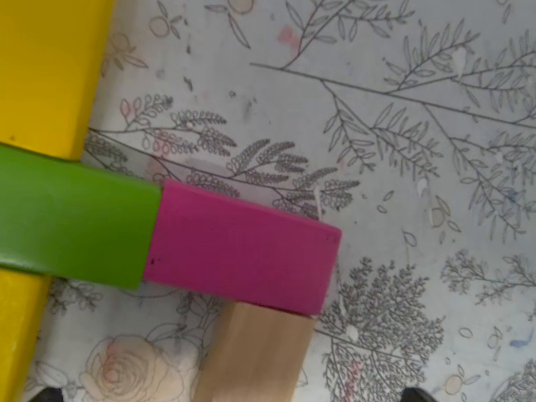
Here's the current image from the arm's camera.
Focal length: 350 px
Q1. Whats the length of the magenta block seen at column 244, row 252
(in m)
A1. 0.059 m

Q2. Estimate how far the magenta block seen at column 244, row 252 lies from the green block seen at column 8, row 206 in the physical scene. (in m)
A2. 0.067 m

